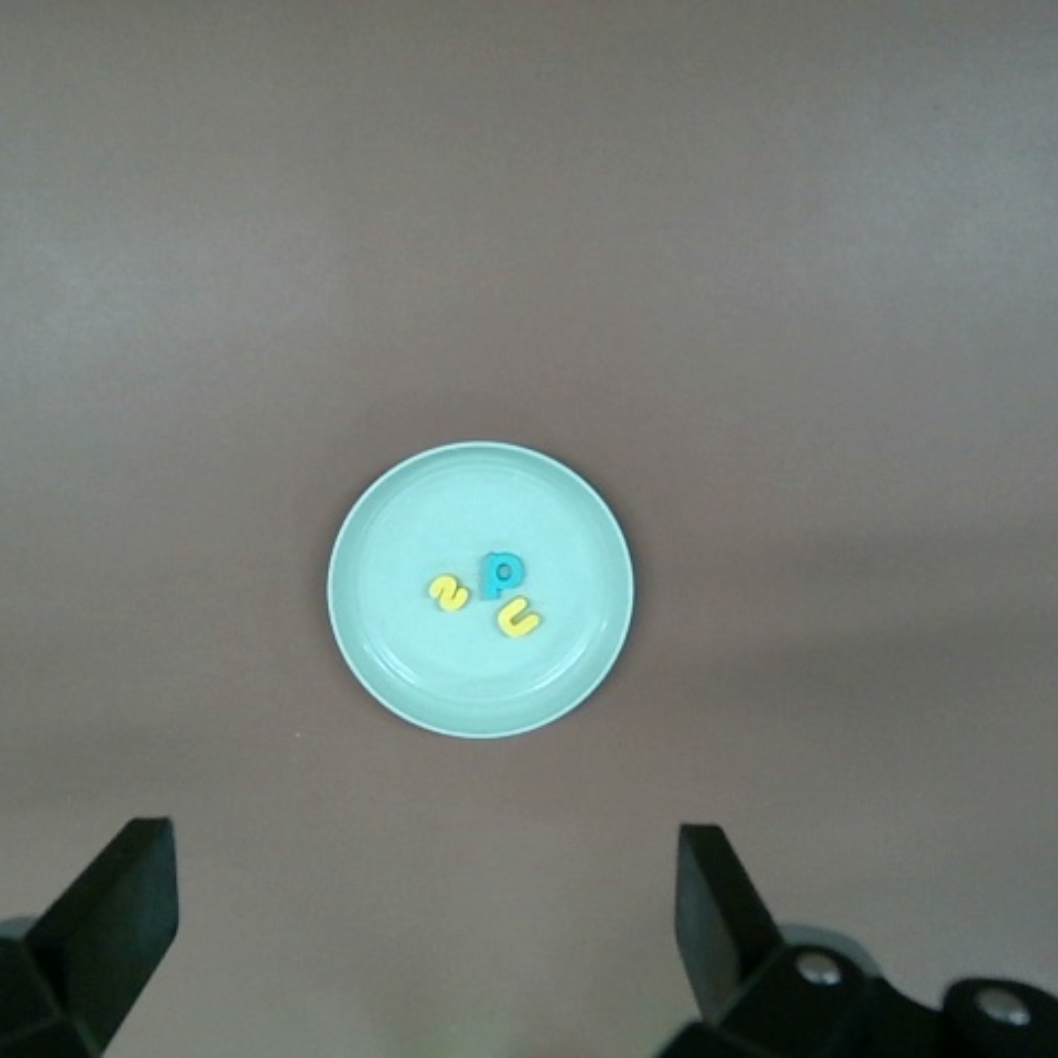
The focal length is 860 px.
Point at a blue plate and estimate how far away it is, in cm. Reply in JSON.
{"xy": [463, 660], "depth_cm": 58.3}
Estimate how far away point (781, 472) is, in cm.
56.4
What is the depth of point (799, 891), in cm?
62.0
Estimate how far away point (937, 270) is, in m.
0.539
